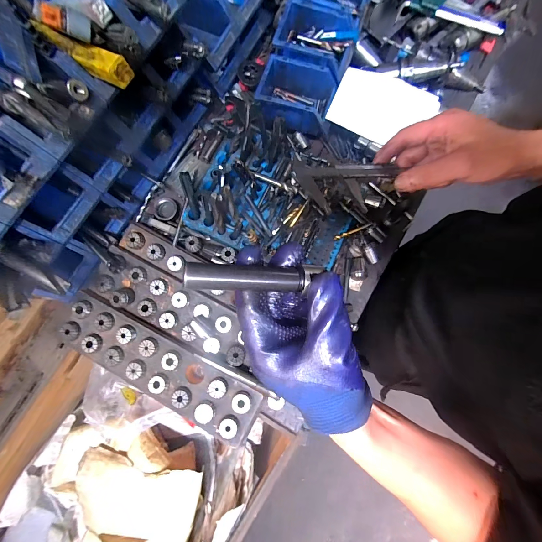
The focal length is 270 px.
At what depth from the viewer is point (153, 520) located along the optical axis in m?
0.668

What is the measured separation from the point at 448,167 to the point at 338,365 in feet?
0.746

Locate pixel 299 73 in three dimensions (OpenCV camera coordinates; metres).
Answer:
(0.055, -0.386, 0.526)

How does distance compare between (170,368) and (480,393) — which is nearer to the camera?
(480,393)

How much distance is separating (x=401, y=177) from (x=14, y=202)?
1.543 ft

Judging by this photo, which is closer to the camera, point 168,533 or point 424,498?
point 424,498

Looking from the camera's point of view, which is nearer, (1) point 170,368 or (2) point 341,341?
(2) point 341,341

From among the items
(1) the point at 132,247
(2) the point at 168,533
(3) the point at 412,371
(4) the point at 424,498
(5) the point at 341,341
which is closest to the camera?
(5) the point at 341,341

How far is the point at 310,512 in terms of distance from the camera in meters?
1.183

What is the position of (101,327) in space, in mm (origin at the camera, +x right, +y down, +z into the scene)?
(-286, 96, 454)

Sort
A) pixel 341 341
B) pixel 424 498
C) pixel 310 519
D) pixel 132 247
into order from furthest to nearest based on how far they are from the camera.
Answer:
pixel 310 519 → pixel 132 247 → pixel 424 498 → pixel 341 341

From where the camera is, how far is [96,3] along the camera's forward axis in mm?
329

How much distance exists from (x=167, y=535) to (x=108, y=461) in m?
0.228

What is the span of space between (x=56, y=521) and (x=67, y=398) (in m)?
0.420

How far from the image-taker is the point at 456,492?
0.799 ft

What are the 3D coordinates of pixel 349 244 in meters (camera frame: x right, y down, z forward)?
(0.160, -0.054, 0.550)

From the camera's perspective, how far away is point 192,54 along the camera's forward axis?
45.4 cm

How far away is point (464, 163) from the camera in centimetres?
26.4

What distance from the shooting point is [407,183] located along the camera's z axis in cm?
29.1

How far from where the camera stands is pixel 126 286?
1.602ft

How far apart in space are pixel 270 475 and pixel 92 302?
0.522m

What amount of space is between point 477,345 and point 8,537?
1298 millimetres

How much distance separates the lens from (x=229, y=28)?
0.518m
